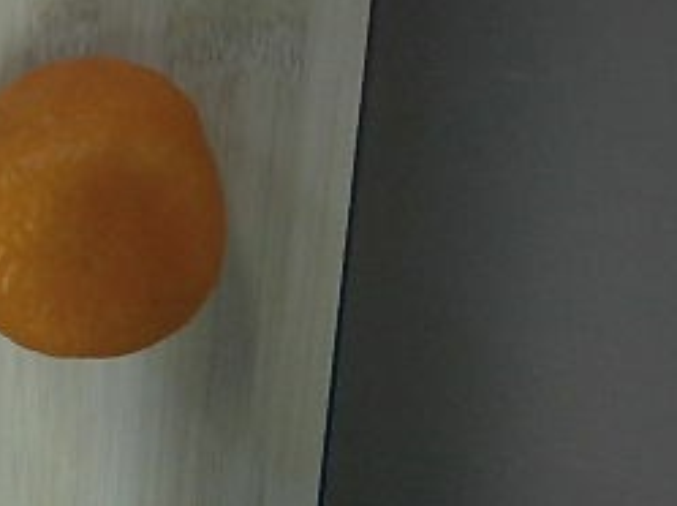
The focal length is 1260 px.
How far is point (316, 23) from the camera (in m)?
0.346
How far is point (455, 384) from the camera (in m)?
0.393
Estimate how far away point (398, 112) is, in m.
0.363
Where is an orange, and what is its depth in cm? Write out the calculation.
Position in the image: (85, 210)
Opposite edges: (59, 64), (108, 353)
Apparent size = sqrt((108 - 59)**2 + (353 - 64)**2) = 293 px
True size ~ 7.2 cm
Distance from the camera = focal length * true size / apparent size = 1260 * 7.2 / 293 = 31.0 cm
